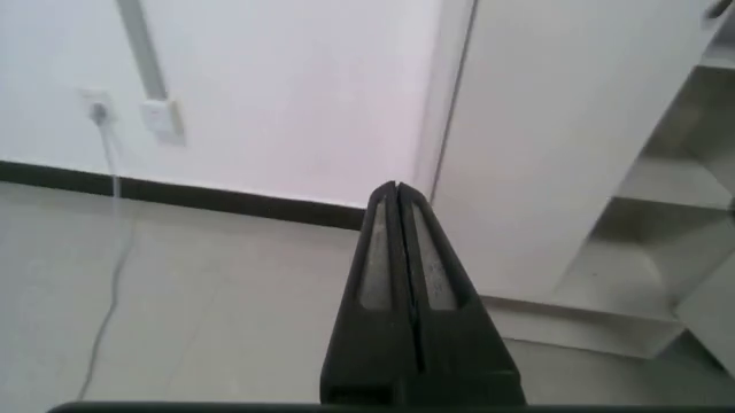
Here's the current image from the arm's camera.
Q1. Which is farther from the spot the photo was taken from, the spot at (x=612, y=170) or the spot at (x=133, y=265)?
A1. the spot at (x=133, y=265)

